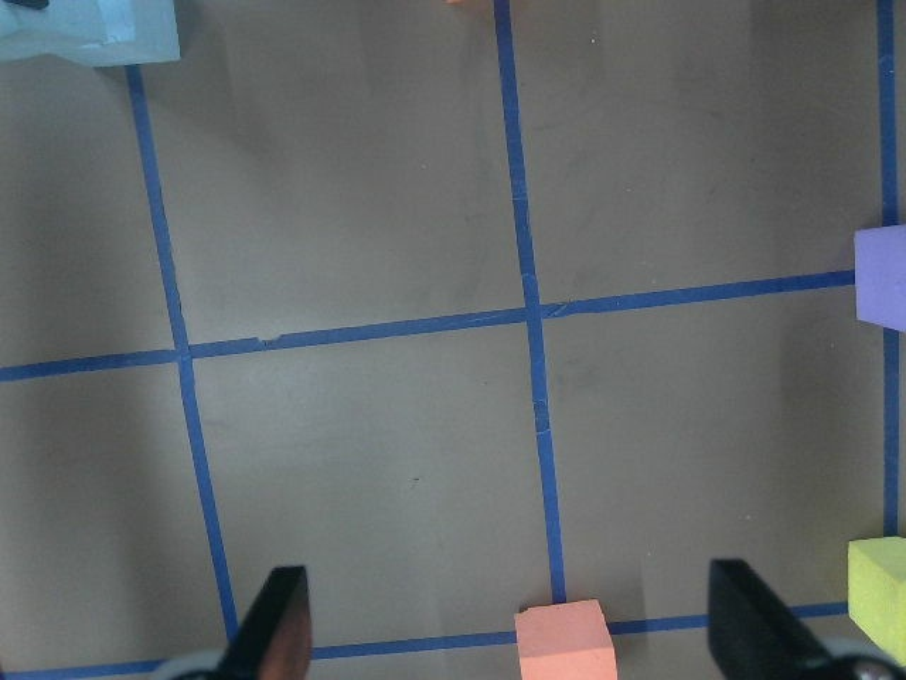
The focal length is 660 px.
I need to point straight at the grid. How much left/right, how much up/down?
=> Right 3.9 centimetres; up 4.5 centimetres.
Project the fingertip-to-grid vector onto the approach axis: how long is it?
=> Approx. 29.2 centimetres.
